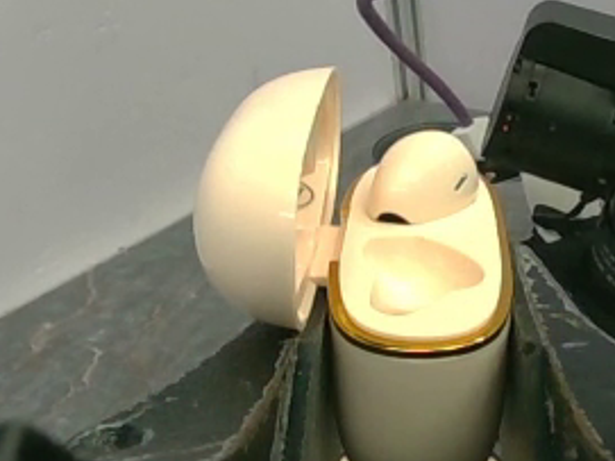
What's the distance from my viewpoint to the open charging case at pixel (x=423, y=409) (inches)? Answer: 4.1 in
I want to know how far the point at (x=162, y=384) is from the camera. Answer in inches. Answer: 23.7 in
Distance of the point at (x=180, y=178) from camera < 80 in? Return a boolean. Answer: true
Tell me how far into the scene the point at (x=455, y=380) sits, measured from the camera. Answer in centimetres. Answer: 10.2 cm
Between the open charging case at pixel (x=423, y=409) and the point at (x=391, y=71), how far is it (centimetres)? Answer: 96.3 cm
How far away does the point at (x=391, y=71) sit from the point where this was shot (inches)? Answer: 40.9 in
